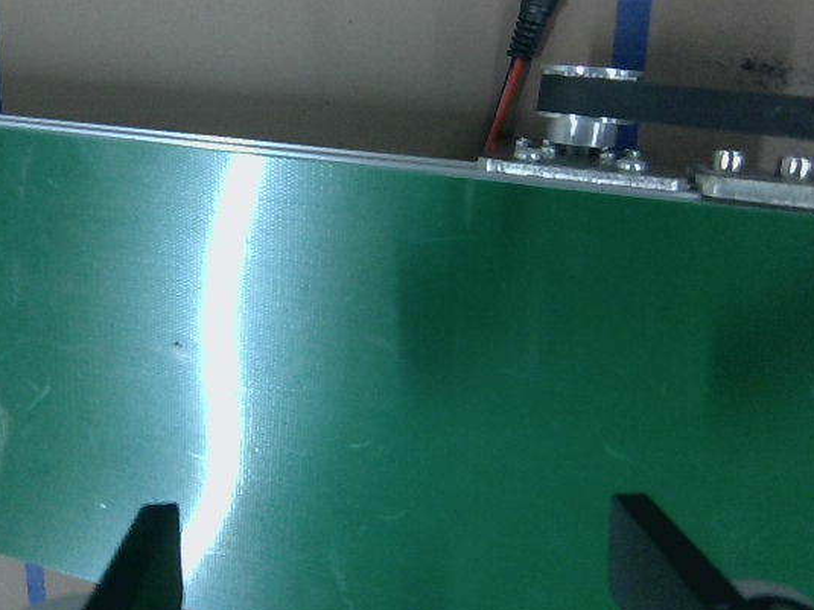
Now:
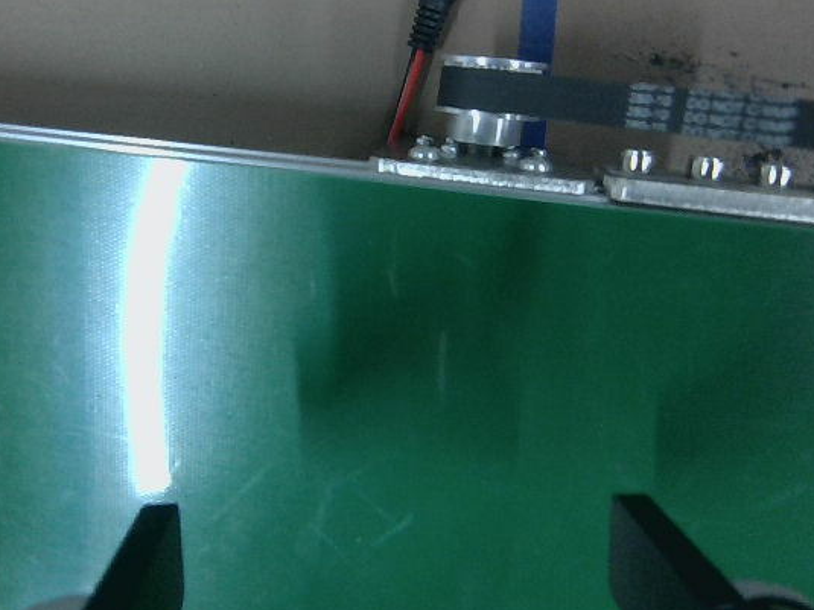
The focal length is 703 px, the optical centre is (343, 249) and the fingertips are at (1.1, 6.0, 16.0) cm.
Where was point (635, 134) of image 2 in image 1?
[725, 136]
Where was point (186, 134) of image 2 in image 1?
[295, 137]
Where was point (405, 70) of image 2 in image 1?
[504, 78]
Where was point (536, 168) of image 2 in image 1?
[632, 167]
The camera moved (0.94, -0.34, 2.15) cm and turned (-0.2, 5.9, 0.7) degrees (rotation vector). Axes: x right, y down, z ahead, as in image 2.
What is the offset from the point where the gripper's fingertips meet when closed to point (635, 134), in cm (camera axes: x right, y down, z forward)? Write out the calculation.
Same point in image 1: (725, 136)
Lens distortion: small
Without the rotation = (725, 136) rotated by (0.2, -5.9, -0.7) degrees = (635, 135)
Shift in y = 135 − 134 = 1 px, too small to triangulate
Depth by eye ≈ 20.7 cm
Right of the camera = (x − centre x) × depth / focal length = (635 − 343) × 20.7 / 703 = 8.6 cm
Down from the camera = (y − centre y) × depth / focal length = (134 − 249) × 20.7 / 703 = -3.4 cm
From the fingertips = (right, down, depth) − fingertips = (8.6, -3.4, 20.7) − (1.1, 6.0, 16.0) = (7.5, -9.4, 4.7) cm
Between the fingers? no
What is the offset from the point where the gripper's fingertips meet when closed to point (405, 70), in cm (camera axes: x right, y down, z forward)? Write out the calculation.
Same point in image 1: (504, 78)
Lens distortion: small
Without the rotation = (504, 78) rotated by (0.2, -5.9, -0.7) degrees = (427, 77)
Shift in x = 427 − 405 = 22 px
Pixels from centre = 427 − 343 = 84 px
Depth = (focal length × move right − pixels from centre × move ahead) / shift = (703 × 0.94 − 84 × 2.15) / 22 = (660.82 − 180.6) / 22 = 480.22 / 22 = 21.8 cm
Right of the camera = (x − centre x) × depth / focal length = (405 − 343) × 21.8 / 703 = 1.9 cm
Down from the camera = (y − centre y) × depth / focal length = (70 − 249) × 21.8 / 703 = -5.6 cm
From the fingertips = (right, down, depth) − fingertips = (1.9, -5.6, 21.8) − (1.1, 6.0, 16.0) = (0.8, -11.6, 5.8) cm
Between the fingers? no
